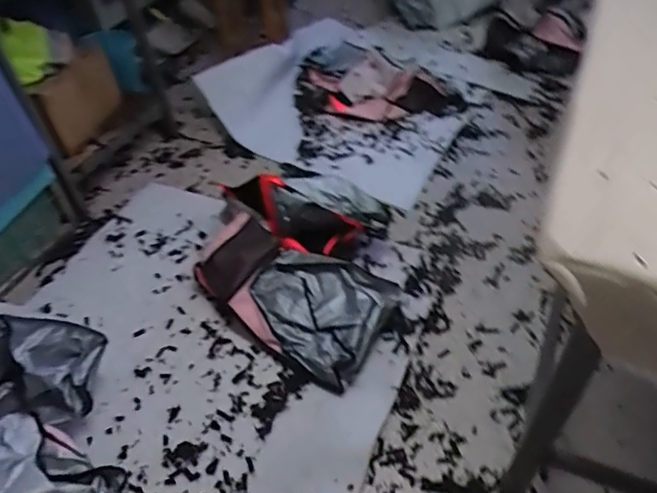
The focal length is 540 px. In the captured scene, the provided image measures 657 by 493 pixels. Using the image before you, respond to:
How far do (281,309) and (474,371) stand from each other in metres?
0.497

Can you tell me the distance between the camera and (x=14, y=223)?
1.517 metres

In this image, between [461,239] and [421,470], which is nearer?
[421,470]

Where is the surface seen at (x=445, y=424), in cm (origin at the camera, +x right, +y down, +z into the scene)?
(26.1, 39.7, 120.1)

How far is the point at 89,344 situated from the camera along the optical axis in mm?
1236

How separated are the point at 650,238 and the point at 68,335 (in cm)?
112.8

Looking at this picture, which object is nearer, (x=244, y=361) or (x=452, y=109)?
(x=244, y=361)

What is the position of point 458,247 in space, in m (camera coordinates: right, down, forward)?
(0.380, 0.003, 1.578)

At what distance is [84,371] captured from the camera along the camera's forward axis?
1.208m

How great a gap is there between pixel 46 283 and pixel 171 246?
36.3 cm

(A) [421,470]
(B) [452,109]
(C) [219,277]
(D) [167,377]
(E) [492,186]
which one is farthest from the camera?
(B) [452,109]

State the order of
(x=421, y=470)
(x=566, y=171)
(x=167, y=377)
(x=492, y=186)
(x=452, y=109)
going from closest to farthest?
1. (x=566, y=171)
2. (x=421, y=470)
3. (x=167, y=377)
4. (x=492, y=186)
5. (x=452, y=109)

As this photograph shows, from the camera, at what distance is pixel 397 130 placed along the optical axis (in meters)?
2.021

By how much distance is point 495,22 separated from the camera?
2.348 m

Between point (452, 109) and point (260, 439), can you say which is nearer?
point (260, 439)

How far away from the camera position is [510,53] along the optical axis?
226.1 cm

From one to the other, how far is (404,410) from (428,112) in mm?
1210

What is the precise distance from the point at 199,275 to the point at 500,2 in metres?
1.981

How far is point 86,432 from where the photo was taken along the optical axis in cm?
122.2

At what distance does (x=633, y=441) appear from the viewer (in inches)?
46.22

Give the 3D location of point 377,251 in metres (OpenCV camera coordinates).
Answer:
(0.143, 0.015, 1.562)

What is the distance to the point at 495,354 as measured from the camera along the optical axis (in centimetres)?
131.9
